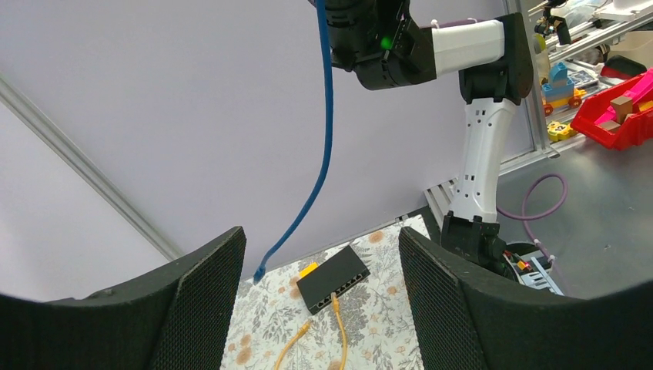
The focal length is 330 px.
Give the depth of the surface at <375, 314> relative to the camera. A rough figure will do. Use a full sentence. The surface at <375, 314> is at a depth of 66cm.
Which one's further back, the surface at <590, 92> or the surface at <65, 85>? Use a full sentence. Of the pair the surface at <590, 92> and the surface at <65, 85>, the one farther out is the surface at <590, 92>.
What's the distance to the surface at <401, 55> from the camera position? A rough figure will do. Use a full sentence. The camera is separated from the surface at <401, 55> by 34cm.
